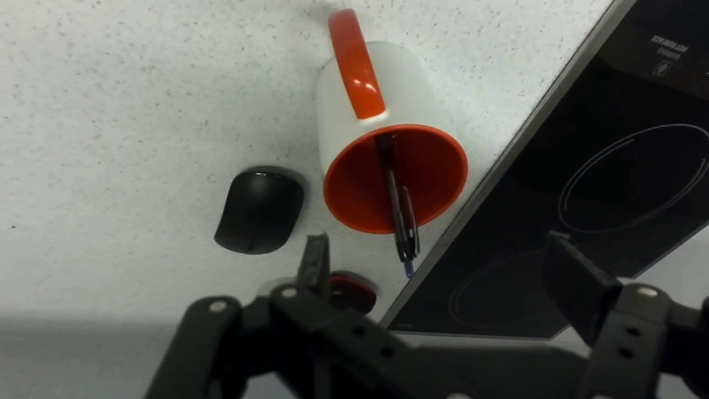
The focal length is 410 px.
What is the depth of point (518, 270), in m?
0.492
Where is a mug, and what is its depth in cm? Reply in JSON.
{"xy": [404, 83], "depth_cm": 23.0}
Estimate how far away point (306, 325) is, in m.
0.099
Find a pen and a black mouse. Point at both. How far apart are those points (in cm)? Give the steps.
Pen: at (395, 205), depth ≈ 25.3 cm
Black mouse: at (260, 210), depth ≈ 34.2 cm
Offset in the image plane ≈ 10.5 cm
Depth offset = 34.2 - 25.3 = 8.9 cm
Straight-line distance = sqrt(offset in the image plane^2 + depth offset^2) = sqrt(10.5^2 + 8.9^2) = 13.8 cm
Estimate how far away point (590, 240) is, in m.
0.461
